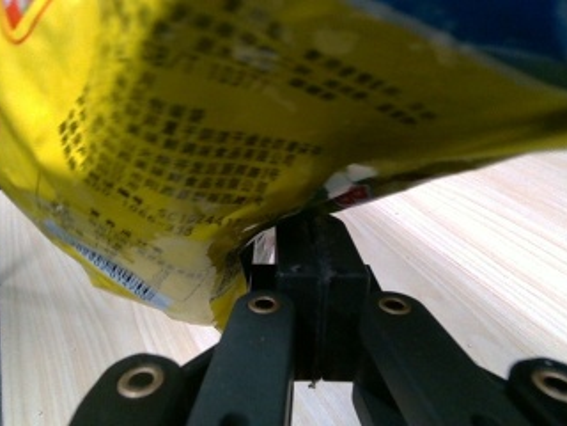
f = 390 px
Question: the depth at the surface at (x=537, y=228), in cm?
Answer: 31.4

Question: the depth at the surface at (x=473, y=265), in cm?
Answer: 28.2

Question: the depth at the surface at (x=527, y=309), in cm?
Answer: 25.1

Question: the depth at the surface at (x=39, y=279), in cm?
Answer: 27.7

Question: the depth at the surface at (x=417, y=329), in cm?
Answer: 6.5

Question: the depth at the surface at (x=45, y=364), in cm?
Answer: 22.4

